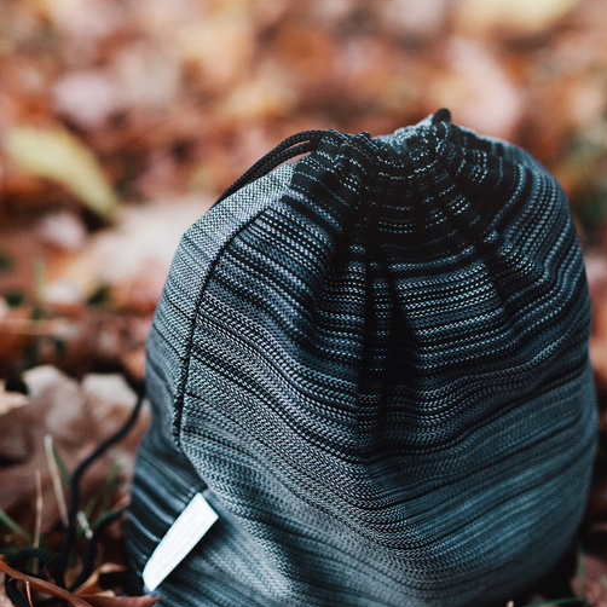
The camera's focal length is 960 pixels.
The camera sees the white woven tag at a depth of 0.553 m.
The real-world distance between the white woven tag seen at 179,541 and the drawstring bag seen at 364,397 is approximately 0.150 m.
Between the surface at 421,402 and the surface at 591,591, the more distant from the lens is the surface at 591,591.
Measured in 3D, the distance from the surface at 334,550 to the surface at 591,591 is 0.198 m.
